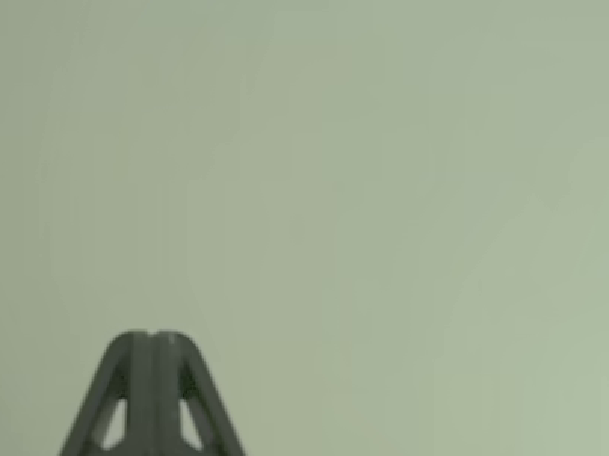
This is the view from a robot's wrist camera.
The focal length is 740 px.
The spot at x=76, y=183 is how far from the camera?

67.1 centimeters

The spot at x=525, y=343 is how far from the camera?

80.1 centimeters

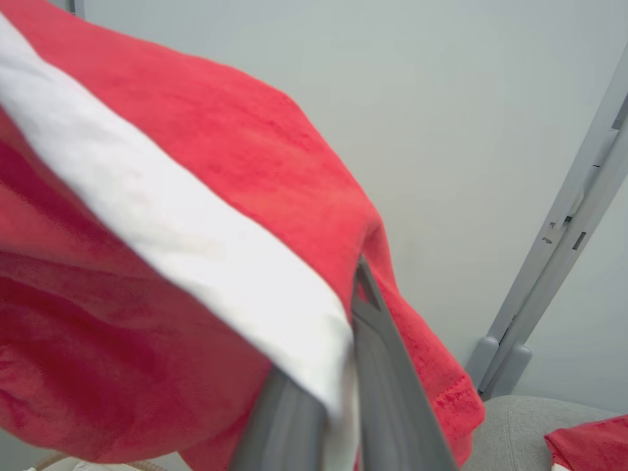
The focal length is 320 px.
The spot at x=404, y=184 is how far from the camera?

58.8 centimeters

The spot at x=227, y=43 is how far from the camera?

57.6 centimeters

